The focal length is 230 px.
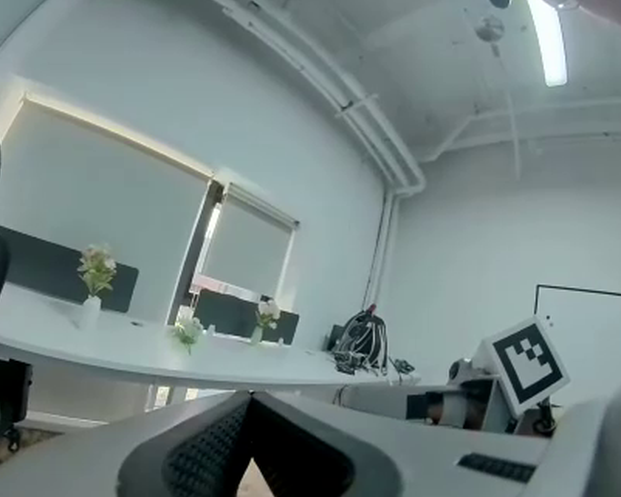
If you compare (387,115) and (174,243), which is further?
(387,115)

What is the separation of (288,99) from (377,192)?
1.452 metres

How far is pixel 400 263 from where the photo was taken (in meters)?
2.790

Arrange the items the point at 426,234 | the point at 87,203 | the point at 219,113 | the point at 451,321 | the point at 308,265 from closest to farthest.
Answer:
1. the point at 87,203
2. the point at 219,113
3. the point at 308,265
4. the point at 451,321
5. the point at 426,234

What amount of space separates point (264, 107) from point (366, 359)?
1966 mm

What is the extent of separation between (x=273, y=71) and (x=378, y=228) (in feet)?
6.316

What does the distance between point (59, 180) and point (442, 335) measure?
10.598ft

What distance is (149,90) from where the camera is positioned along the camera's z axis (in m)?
1.029

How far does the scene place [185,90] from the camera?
3.912 ft

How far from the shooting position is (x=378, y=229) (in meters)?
2.802

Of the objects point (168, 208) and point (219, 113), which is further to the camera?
point (219, 113)

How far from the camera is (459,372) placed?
0.676ft

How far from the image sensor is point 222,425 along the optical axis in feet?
0.227

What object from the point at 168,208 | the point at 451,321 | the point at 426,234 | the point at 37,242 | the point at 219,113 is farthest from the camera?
the point at 426,234

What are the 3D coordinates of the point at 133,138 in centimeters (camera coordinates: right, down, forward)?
(-97.6, -68.9, 106.7)

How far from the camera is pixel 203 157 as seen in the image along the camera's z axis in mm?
1277

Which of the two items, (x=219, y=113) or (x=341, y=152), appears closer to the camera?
(x=219, y=113)

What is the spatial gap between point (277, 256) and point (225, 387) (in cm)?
128.4

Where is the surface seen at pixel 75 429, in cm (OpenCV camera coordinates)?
(-118.5, 95.4, 59.7)

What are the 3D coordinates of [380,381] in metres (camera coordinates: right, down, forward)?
(0.484, 0.833, 1.390)

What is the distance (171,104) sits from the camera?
3.699ft

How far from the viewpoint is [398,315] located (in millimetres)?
2577

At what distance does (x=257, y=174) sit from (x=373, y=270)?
1.698m
